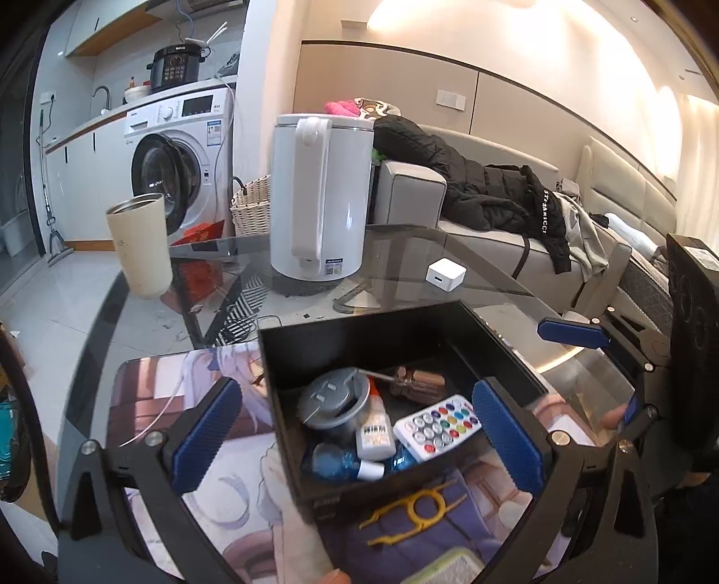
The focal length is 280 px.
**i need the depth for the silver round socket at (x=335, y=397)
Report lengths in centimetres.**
Its depth is about 19 cm.

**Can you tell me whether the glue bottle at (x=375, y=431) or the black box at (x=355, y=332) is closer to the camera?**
The closer one is the glue bottle.

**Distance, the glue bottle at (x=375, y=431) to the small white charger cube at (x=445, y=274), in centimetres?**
~28 cm

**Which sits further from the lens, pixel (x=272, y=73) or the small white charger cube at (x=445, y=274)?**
Pixel (x=272, y=73), I'd say.

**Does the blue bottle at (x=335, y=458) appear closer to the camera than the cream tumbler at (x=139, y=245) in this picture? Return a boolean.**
true

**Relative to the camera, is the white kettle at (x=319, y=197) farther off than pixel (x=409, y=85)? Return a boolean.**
false

